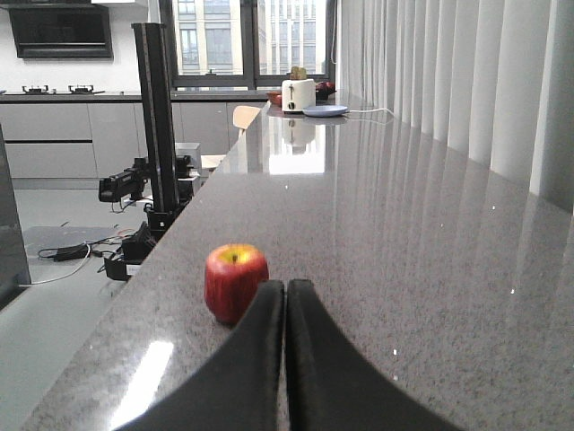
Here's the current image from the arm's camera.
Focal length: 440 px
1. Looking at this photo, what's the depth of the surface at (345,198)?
I'd estimate 856 mm.
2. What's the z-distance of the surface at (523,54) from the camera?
Maybe 906 mm.
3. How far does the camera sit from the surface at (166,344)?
411 mm, roughly.
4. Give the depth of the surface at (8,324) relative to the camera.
I'd estimate 2022 mm.
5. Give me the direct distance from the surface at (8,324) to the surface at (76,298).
About 306 mm, straight-line.
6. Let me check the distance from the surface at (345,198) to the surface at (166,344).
Close to 518 mm.
